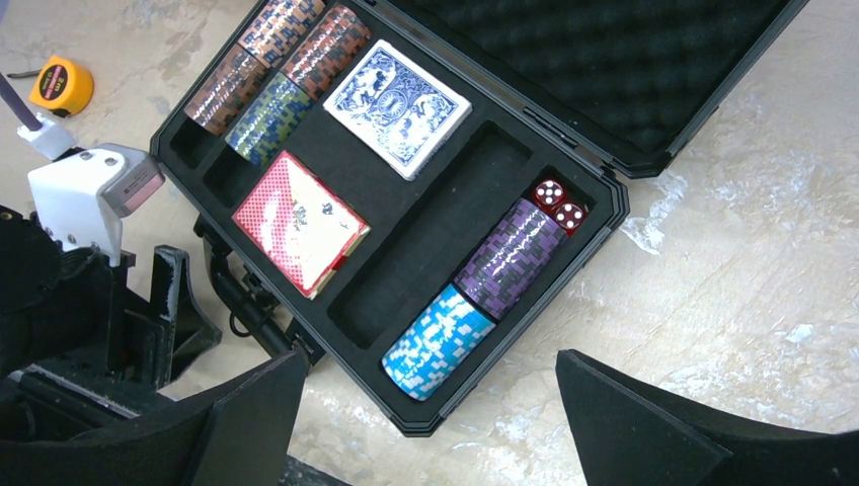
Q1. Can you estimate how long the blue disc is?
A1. About 0.067 m.

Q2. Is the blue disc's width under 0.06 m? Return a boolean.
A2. True

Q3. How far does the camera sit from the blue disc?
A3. About 0.265 m.

